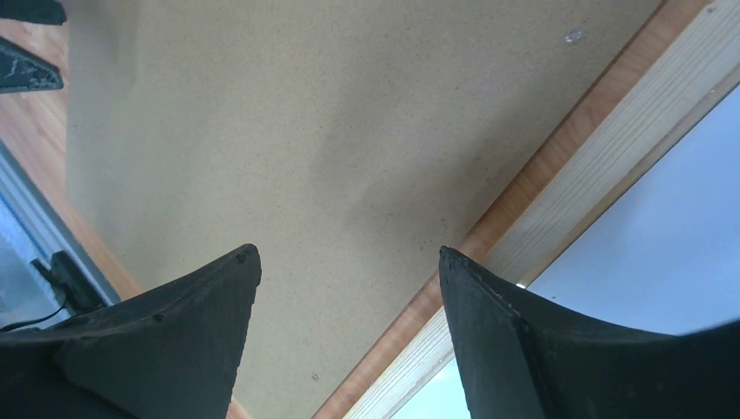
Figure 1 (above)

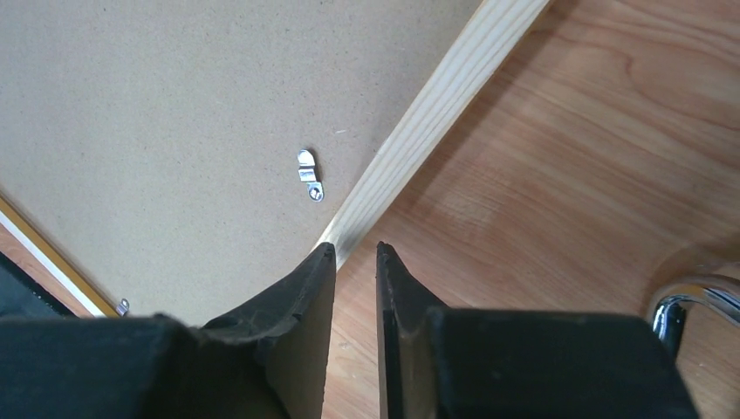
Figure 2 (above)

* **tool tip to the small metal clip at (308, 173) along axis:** 35 mm
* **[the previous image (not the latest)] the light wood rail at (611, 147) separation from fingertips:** 98 mm
